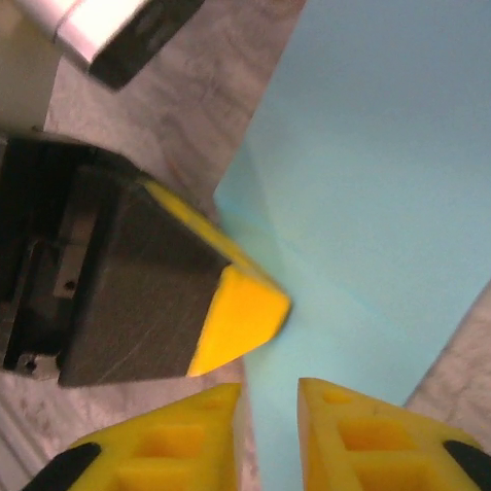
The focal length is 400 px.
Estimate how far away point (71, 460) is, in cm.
6.0
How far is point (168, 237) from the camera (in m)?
0.104
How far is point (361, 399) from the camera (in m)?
0.079
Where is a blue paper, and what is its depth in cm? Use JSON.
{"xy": [416, 128], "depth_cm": 12.0}
